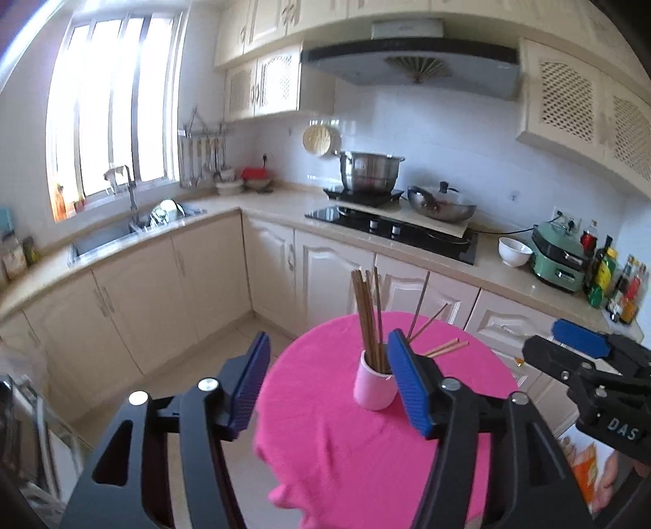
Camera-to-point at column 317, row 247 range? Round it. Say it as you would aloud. one hundred five centimetres
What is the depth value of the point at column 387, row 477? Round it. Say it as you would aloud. twenty-eight centimetres
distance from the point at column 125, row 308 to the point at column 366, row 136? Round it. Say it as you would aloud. one hundred fifty-one centimetres
